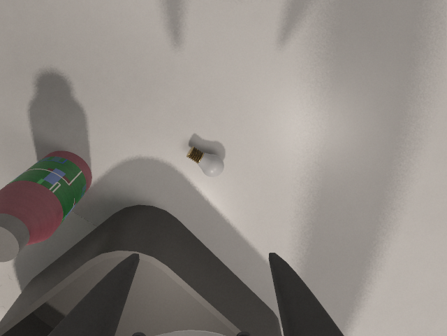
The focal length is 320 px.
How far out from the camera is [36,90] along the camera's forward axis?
10.78 inches

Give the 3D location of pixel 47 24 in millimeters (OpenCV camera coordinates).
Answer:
(-140, -114, 254)

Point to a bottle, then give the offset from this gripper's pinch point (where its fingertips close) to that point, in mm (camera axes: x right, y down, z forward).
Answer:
[41, 201], offset (-121, -26, 50)

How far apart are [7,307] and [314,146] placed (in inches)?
15.39

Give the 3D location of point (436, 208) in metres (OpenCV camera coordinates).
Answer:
(0.222, 0.043, 0.332)

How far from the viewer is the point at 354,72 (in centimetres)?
27.5

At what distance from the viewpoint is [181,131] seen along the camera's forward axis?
0.291 metres

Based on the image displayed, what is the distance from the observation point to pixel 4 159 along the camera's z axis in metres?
0.298

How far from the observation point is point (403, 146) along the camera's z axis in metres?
0.303

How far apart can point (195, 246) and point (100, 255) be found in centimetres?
9.8

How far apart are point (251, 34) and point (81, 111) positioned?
162 mm

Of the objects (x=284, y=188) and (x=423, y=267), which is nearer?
(x=284, y=188)

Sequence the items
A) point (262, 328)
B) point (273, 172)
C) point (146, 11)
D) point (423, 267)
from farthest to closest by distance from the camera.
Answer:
point (423, 267) > point (262, 328) > point (273, 172) > point (146, 11)

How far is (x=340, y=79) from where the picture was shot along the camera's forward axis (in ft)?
0.907

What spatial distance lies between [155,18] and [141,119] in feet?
0.276

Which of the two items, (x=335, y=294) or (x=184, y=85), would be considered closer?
(x=184, y=85)

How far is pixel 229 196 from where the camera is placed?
0.320 meters

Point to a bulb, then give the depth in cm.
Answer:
(206, 163), 28.5 cm

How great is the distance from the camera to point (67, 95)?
0.906ft
